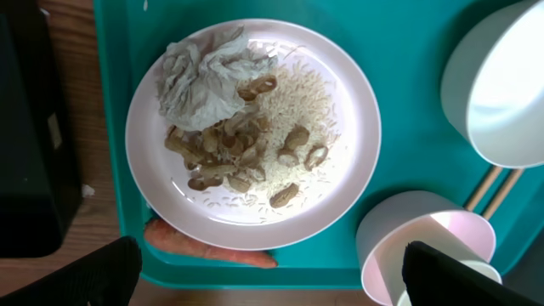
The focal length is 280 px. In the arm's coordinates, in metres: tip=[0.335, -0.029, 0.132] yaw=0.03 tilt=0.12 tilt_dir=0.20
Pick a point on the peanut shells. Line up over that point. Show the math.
Peanut shells: at (230, 148)
Where the gripper would land: (254, 141)
Offset right in the picture ≈ -0.016 m
Offset up in the picture ≈ -0.006 m
Picture right, in the arm's axes = (cos(yaw), sin(yaw)) = (cos(0.03), sin(0.03)) = (1.000, 0.030)
Picture up, in the arm's axes = (-sin(yaw), cos(yaw)) = (-0.030, 1.000)
Move = offset right × picture right + offset up × picture up = -0.016 × (1.000, 0.030) + (-0.006) × (-0.030, 1.000) = (-0.016, -0.006) m
Target = tip + move = (0.335, -0.029) + (-0.016, -0.006) = (0.319, -0.035) m
Distance to move = √((-0.016)² + (-0.006)²) = 0.017 m
Lined up before moving (within 0.02 m)? 0.017 < 0.02, so yes
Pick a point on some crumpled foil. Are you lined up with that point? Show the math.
Crumpled foil: at (205, 71)
Where the gripper would land: (254, 141)
Offset right in the picture ≈ -0.028 m
Offset up in the picture ≈ 0.046 m
Picture right, in the arm's axes = (cos(yaw), sin(yaw)) = (cos(0.03), sin(0.03)) = (1.000, 0.030)
Picture up, in the arm's axes = (-sin(yaw), cos(yaw)) = (-0.030, 1.000)
Move = offset right × picture right + offset up × picture up = -0.028 × (1.000, 0.030) + 0.046 × (-0.030, 1.000) = (-0.029, 0.045) m
Target = tip + move = (0.335, -0.029) + (-0.029, 0.045) = (0.306, 0.016) m
Distance to move = √((-0.029)² + 0.045²) = 0.054 m
Lined up (within 0.02 m)? 0.054 ≥ 0.02, so no
